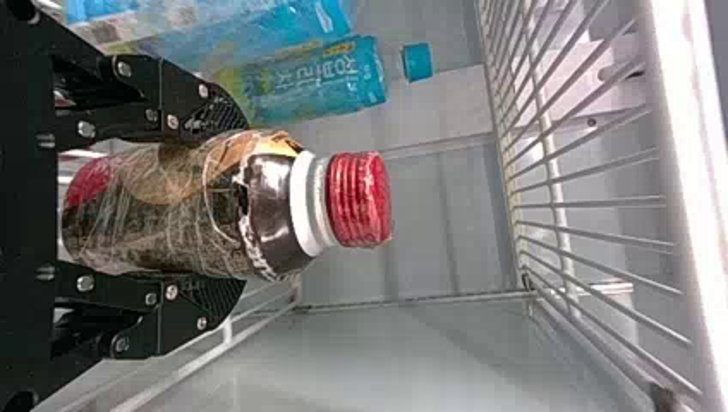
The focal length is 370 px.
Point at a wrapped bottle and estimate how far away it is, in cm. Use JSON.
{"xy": [163, 206], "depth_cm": 13.7}
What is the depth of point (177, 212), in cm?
13.5
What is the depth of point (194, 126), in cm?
14.1
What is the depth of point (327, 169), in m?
0.140
